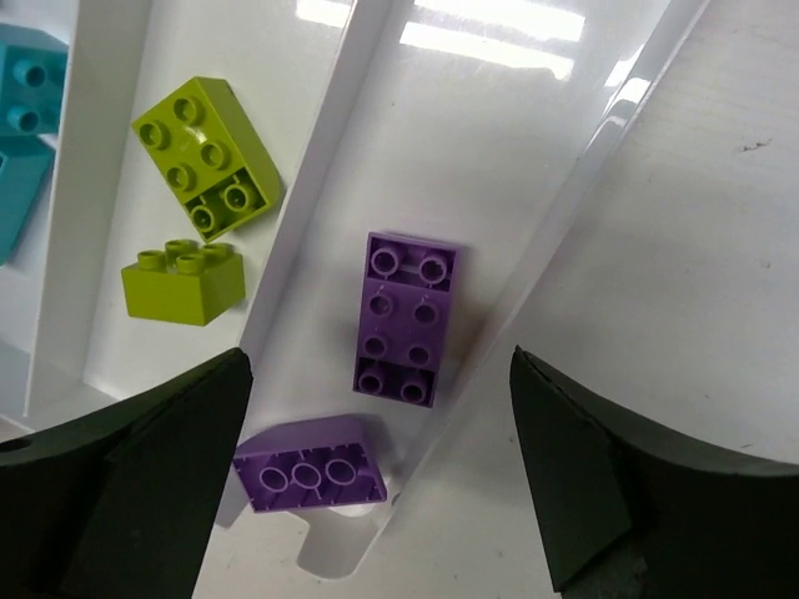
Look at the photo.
1. If a loop walks image rows from top to bottom, which of the purple brick at (x=312, y=462) or the lime brick at (x=201, y=140) does it hit last?
the purple brick
2. For the lime brick at (x=201, y=140) to come late in a sideways sweep across the picture, which side should the sweep start on, right or left?
right
3. If you ran np.flipud on the photo, which side would the lime brick at (x=201, y=140) appear on, left or right?
left
